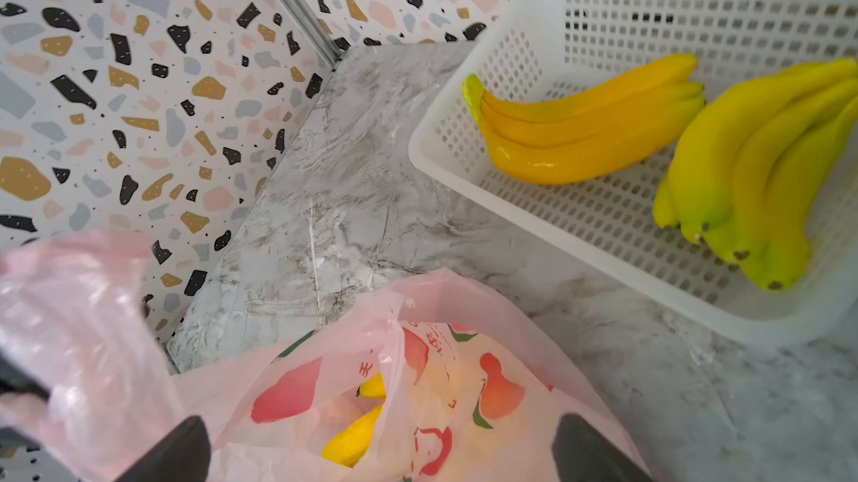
The gap from the gripper tips to the white basket @ 438,175 is around 305 mm.
